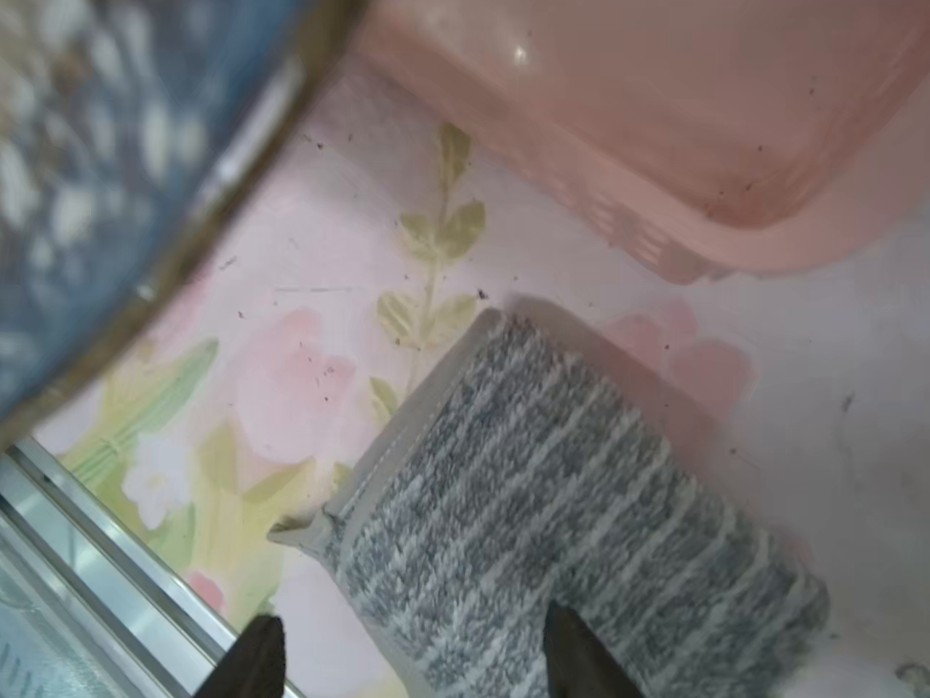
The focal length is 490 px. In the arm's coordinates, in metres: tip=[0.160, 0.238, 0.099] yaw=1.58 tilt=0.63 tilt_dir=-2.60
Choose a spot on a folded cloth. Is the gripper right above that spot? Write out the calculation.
Folded cloth: at (584, 502)
Going straight down, the gripper lands at: (473, 557)
Gap right in the picture ≈ 0.031 m
Gap up in the picture ≈ 0.018 m
Picture right, in the arm's axes = (cos(yaw), sin(yaw)) = (cos(1.58), sin(1.58)) = (-0.009, 1.000)
Picture up, in the arm's axes = (-sin(yaw), cos(yaw)) = (-1.000, -0.009)
Move = gap right × picture right + gap up × picture up = 0.031 × (-0.009, 1.000) + 0.018 × (-1.000, -0.009) = (-0.018, 0.031) m
Goal = tip + move = (0.160, 0.238) + (-0.018, 0.031) = (0.142, 0.269) m
Distance to move = √((-0.018)² + 0.031²) = 0.036 m
Lined up (within 0.02 m)? 0.036 ≥ 0.02, so no
